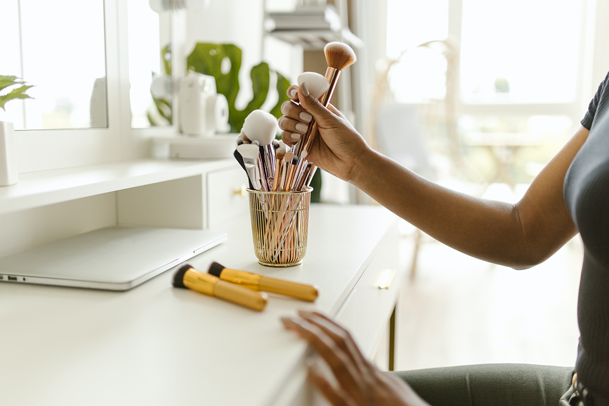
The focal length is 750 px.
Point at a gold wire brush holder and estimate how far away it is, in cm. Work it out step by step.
Location: (279, 226)
Edges: (279, 192), (280, 266)
Size in pixels = sqrt((280 - 279)^2 + (266 - 192)^2) = 74 px
True size ≈ 10.2 cm
Distance from the camera = focal length * true size / size in pixels = 750 * 10.2 / 74 = 103.4 cm
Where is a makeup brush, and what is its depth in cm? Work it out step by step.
Location: (332, 73)
Edges: (298, 153), (343, 43)
Size in pixels = sqrt((343 - 298)^2 + (153 - 43)^2) = 119 px
True size ≈ 16.0 cm
Distance from the camera = focal length * true size / size in pixels = 750 * 16.0 / 119 = 100.8 cm
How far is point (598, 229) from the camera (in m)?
0.922
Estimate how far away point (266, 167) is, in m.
1.012
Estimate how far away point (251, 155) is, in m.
0.983
